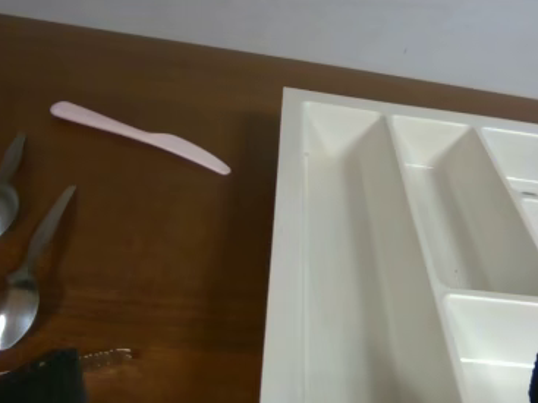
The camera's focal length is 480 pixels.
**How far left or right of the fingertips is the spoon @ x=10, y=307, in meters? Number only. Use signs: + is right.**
-0.161

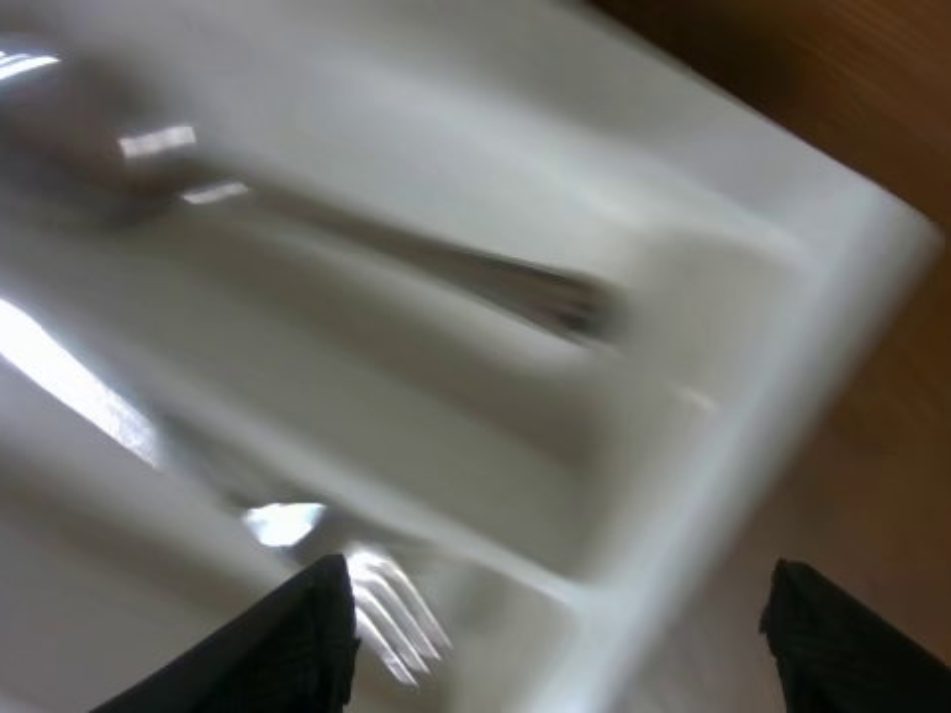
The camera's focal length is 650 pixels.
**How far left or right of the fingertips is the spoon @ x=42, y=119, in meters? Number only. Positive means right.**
-0.150

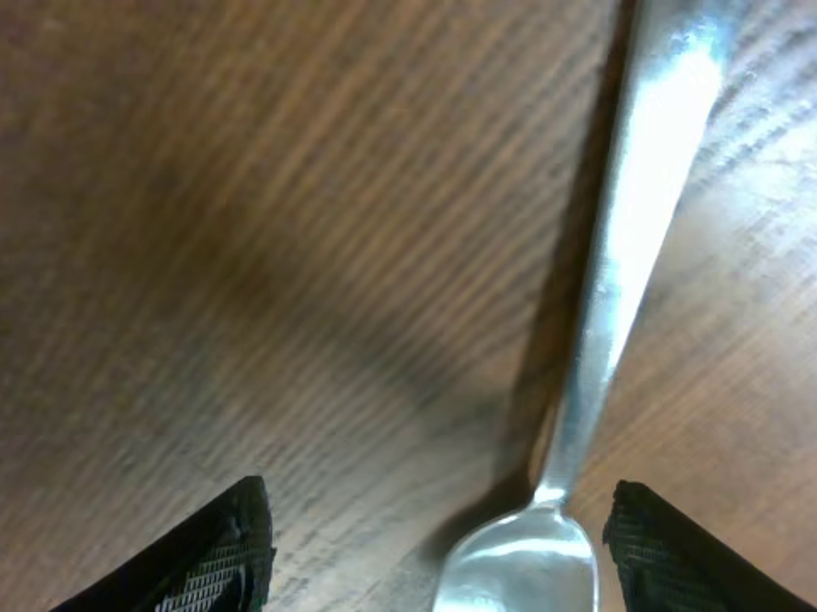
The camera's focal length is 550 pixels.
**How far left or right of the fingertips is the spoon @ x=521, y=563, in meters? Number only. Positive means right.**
0.018

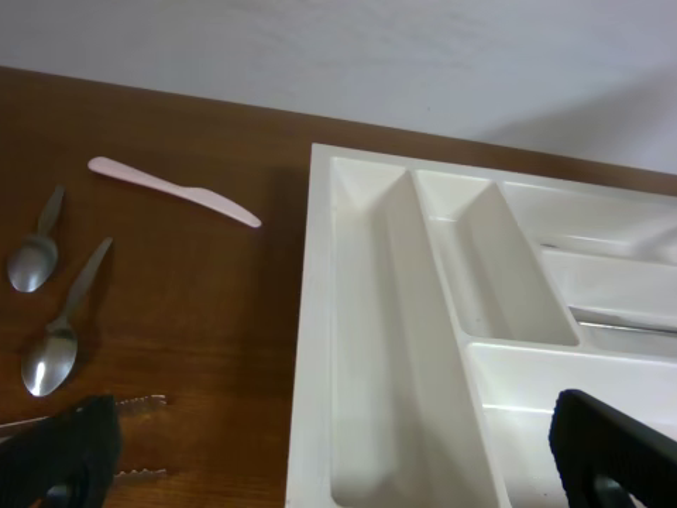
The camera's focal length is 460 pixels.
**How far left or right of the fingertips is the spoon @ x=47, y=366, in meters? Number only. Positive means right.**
-0.160

